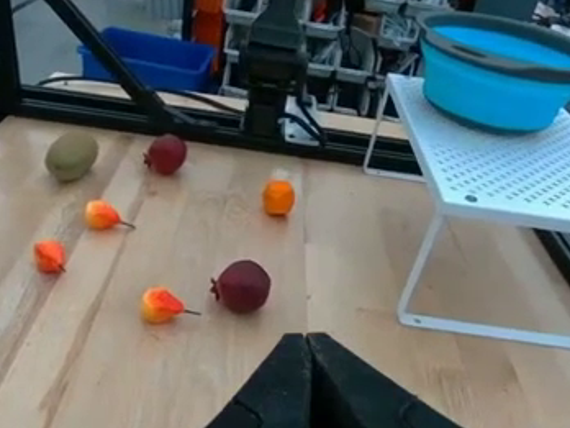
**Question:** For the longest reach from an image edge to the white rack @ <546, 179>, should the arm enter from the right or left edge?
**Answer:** left

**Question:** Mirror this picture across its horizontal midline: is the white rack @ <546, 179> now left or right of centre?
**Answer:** right

